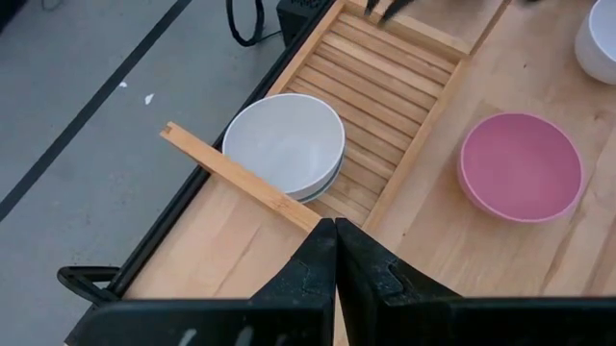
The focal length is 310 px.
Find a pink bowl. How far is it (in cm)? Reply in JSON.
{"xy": [521, 174], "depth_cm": 44.9}
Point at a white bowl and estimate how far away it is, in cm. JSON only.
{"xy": [283, 140], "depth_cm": 43.2}
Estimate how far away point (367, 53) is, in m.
0.535
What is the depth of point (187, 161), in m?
1.425
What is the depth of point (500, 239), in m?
0.441
